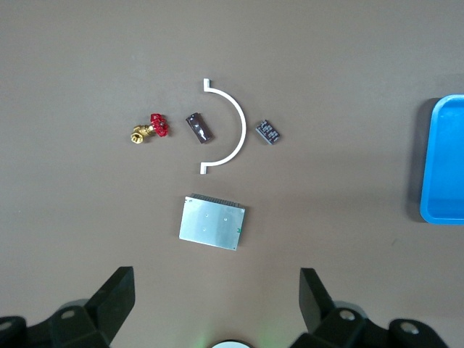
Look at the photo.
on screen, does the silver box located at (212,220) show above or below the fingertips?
above

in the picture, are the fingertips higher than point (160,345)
yes

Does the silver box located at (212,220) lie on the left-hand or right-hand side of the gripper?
left

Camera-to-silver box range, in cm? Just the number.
60.6

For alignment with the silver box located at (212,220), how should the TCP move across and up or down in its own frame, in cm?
left: 3.8 / down: 7.0

